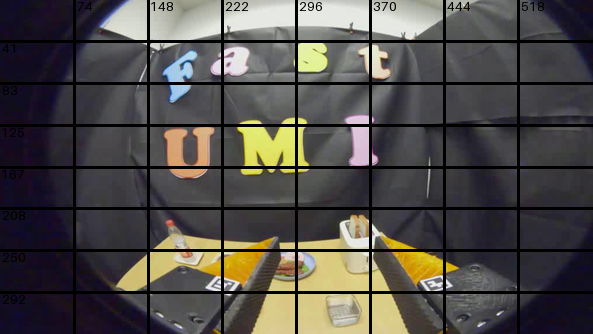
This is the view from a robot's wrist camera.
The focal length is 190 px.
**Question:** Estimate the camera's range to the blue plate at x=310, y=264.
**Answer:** 24.9in.

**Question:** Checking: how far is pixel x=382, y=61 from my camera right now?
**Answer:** 34.6in.

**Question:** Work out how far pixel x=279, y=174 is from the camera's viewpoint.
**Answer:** 37.2in.

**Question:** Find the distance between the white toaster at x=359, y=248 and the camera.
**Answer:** 20.3in.

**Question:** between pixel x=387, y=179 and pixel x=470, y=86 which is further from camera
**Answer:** Pixel x=387, y=179.

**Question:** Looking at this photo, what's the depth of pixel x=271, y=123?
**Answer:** 36.7in.

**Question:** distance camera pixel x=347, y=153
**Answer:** 37.1in.

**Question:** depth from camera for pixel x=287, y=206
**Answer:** 37.4in.

